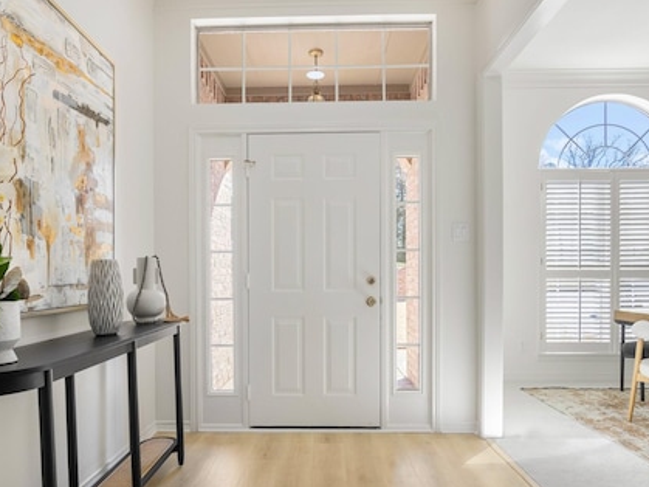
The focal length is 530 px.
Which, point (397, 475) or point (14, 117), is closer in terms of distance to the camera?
point (14, 117)

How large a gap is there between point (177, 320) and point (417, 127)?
6.56ft

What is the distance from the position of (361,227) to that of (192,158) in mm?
1224

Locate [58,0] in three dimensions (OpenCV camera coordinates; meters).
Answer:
(-1.16, -1.05, 2.28)

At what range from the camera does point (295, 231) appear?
359 cm

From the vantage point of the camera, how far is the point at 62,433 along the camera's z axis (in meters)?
2.29

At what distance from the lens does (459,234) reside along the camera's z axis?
358 centimetres

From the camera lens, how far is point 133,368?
7.41 feet

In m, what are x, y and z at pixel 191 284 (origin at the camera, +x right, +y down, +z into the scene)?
(-0.90, 0.28, 3.52)

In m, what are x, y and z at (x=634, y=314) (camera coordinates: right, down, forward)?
(2.31, 0.53, 4.14)

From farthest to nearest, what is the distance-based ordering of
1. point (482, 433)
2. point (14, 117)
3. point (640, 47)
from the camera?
point (640, 47) > point (482, 433) > point (14, 117)

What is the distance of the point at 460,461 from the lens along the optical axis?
10.0 feet

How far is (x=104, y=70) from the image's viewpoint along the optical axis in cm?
269

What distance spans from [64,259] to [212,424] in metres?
1.81

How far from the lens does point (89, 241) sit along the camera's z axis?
2.45m

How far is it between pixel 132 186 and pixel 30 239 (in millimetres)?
1243

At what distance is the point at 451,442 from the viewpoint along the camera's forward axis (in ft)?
11.1

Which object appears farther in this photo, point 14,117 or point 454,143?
point 454,143

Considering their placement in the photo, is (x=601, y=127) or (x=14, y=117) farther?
(x=601, y=127)

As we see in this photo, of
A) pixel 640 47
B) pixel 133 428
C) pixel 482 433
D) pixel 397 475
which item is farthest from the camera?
pixel 640 47

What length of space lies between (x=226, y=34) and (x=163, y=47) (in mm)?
448

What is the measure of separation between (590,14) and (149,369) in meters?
3.99

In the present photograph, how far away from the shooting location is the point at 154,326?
253 cm
